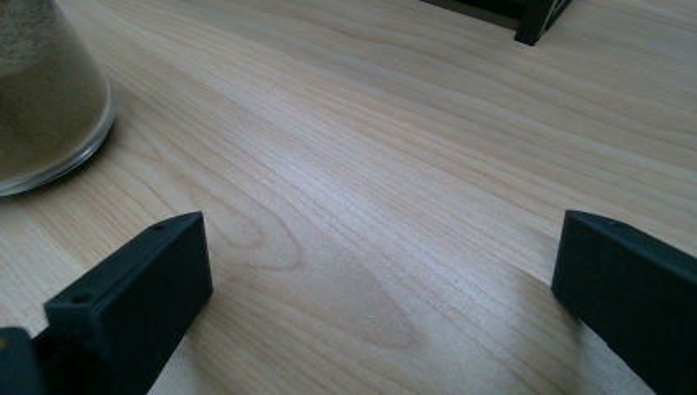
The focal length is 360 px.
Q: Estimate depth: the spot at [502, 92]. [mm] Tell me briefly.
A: About 196 millimetres.
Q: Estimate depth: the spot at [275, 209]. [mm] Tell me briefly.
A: About 150 millimetres.
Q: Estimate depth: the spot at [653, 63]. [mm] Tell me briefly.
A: About 213 millimetres.
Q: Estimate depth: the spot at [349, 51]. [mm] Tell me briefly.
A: About 219 millimetres.
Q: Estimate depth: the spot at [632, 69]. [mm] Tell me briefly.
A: About 209 millimetres.
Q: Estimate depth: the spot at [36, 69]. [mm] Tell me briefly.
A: About 135 millimetres.
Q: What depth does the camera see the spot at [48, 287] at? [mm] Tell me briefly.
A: Close to 131 millimetres.
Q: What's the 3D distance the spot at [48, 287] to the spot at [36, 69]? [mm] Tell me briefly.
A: Just about 82 millimetres.
